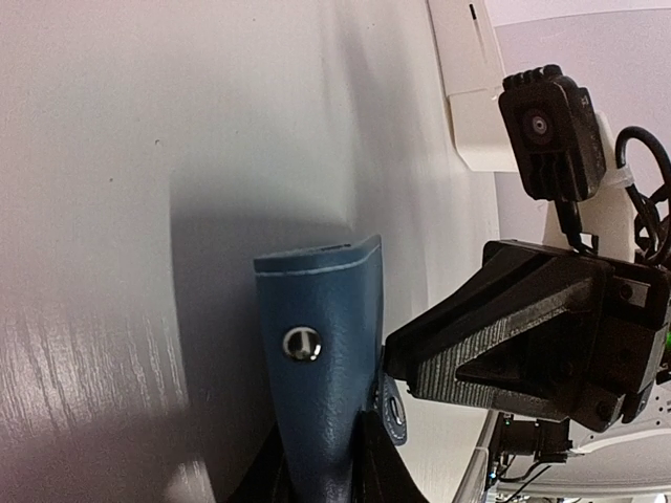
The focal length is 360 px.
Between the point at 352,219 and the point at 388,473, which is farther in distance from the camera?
the point at 352,219

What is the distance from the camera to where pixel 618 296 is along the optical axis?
104 millimetres

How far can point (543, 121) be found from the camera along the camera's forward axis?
0.115 m

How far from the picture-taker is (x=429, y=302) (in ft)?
0.712

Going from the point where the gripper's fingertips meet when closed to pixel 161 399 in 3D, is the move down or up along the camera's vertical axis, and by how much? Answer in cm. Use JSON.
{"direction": "up", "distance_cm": 2.0}

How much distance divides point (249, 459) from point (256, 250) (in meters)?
0.057

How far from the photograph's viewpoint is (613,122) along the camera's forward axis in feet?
1.713

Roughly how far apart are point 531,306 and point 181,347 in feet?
0.340

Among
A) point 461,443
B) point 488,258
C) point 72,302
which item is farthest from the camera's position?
point 461,443

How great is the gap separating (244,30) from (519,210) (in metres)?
0.684

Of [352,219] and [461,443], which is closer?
[352,219]

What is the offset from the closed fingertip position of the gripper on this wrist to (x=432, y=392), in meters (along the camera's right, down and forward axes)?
(0.035, -0.005, 0.013)

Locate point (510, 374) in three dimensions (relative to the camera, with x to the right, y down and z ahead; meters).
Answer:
(0.072, 0.051, 0.121)

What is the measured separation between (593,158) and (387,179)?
97mm

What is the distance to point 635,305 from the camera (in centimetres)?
9.9

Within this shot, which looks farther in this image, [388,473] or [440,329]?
[440,329]

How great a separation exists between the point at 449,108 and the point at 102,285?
34.0 centimetres

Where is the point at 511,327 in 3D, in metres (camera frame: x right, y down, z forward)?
(0.060, 0.027, 0.104)

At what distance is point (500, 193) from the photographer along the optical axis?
65.9 cm

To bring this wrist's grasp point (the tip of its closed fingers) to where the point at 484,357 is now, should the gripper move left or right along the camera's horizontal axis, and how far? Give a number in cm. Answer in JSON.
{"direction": "right", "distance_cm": 6.4}

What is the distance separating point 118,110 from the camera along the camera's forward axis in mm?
61

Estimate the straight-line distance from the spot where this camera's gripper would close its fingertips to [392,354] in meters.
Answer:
0.035

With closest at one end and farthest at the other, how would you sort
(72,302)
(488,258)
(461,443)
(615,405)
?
(72,302), (615,405), (488,258), (461,443)

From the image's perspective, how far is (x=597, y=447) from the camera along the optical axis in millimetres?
354

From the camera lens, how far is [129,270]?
0.206 ft

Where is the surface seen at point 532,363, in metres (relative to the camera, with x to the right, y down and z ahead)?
(0.080, 0.046, 0.119)

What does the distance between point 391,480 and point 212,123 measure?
0.090 m
